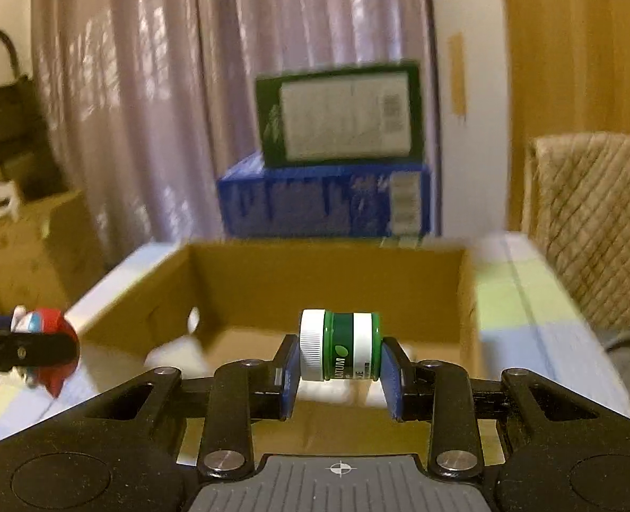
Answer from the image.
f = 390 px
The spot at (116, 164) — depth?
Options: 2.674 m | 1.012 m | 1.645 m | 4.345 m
1.645 m
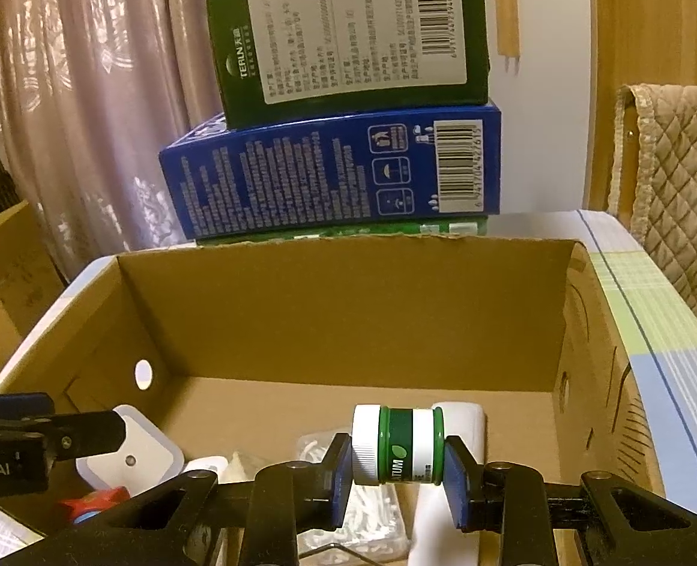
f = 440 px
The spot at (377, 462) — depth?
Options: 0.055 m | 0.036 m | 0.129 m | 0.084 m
0.129 m
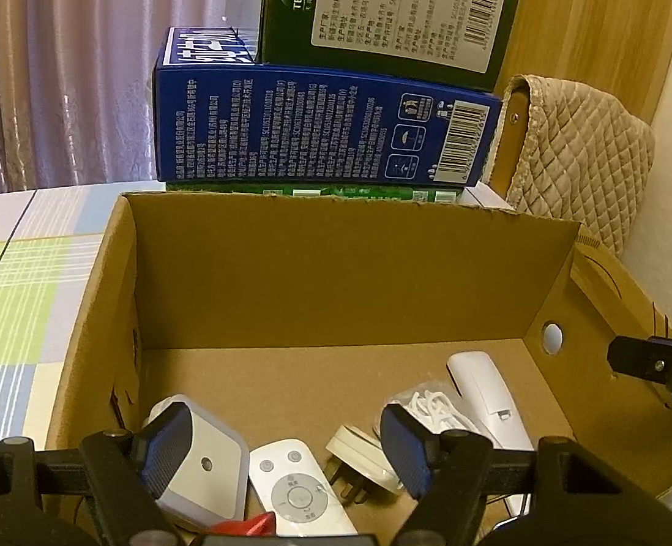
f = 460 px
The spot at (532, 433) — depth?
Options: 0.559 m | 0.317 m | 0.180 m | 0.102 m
0.317 m
